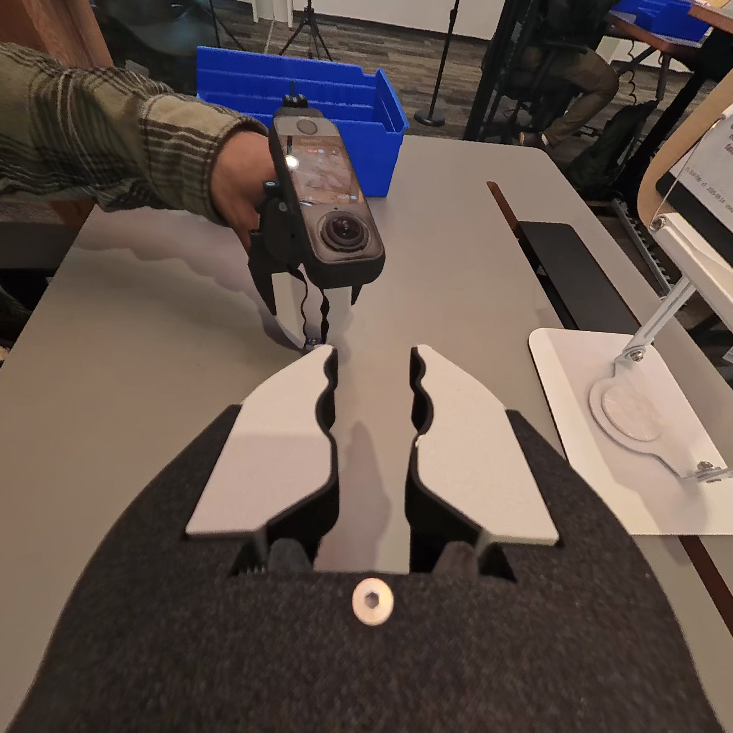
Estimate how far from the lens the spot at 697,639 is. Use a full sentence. The picture puts the spot at 697,639 at a depth of 235 millimeters.
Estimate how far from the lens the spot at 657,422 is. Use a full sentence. The picture puts the spot at 657,422 at a depth of 327 millimeters.
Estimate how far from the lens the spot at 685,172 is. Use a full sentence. The picture puts the spot at 685,172 at a depth of 258 millimeters.
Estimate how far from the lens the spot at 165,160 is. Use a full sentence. The picture puts the spot at 165,160 at a depth of 271 millimeters.
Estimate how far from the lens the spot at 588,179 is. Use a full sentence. The picture puts the spot at 588,179 at a depth of 2164 millimeters.
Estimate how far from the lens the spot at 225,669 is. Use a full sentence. The picture puts the spot at 225,669 at a depth of 42 millimeters.
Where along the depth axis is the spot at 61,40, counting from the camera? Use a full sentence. The estimated depth of the spot at 61,40 from the camera is 548 millimeters.
